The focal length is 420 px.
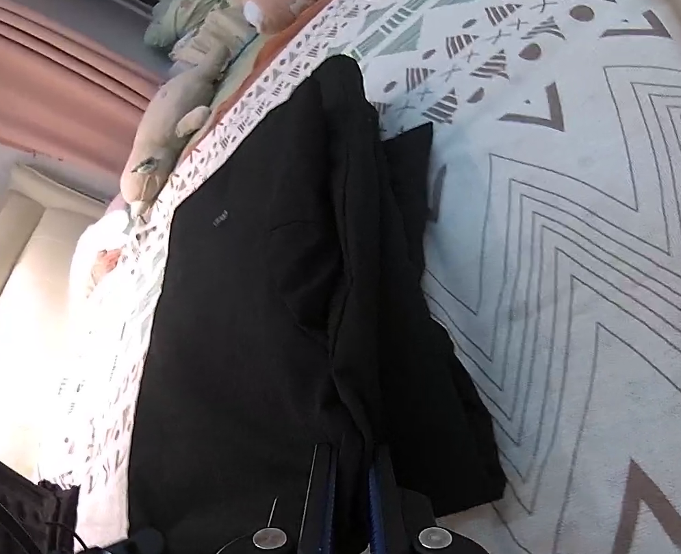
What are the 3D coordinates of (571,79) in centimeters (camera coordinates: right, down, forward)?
(11.0, -10.2, 17.5)

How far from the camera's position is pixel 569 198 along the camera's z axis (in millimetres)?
153

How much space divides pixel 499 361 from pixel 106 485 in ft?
1.679

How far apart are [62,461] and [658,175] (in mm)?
991

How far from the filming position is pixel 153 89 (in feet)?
4.721

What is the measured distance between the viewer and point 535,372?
0.133 meters

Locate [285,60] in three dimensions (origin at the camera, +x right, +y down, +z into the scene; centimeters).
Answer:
(-9.7, -38.8, 69.7)

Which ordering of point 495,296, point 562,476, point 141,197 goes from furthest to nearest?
point 141,197
point 495,296
point 562,476

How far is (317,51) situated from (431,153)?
0.455 metres

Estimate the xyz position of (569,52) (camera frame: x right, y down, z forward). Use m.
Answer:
(0.118, -0.126, 0.184)

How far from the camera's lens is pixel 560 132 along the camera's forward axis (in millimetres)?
168

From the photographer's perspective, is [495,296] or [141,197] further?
[141,197]

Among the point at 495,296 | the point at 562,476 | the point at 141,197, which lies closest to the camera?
the point at 562,476

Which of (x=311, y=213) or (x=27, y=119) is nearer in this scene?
(x=311, y=213)

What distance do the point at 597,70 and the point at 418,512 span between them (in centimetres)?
20.4

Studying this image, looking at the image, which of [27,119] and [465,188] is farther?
[27,119]

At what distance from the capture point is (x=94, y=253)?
1.297 meters

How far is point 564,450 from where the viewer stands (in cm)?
11.3

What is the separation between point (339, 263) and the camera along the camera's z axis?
0.572ft

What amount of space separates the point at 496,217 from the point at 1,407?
1.366 meters

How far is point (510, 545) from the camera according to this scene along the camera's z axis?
0.357 feet

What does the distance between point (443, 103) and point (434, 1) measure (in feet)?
0.703

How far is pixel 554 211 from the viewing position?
0.156 m
